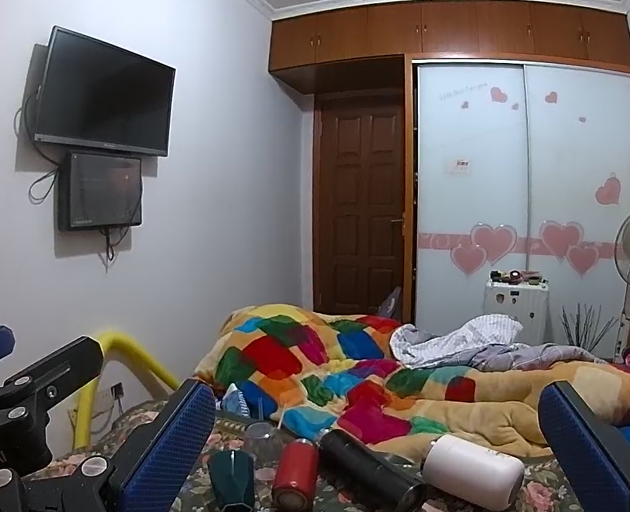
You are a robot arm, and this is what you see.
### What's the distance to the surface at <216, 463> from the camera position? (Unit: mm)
~492 millimeters.

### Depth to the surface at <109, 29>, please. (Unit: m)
~1.278 meters.

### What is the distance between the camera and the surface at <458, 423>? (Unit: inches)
~30.7 inches.

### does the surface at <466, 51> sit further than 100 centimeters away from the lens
Yep.

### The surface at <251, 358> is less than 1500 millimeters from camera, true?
Yep.

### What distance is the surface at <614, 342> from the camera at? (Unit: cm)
~170.9 centimeters.

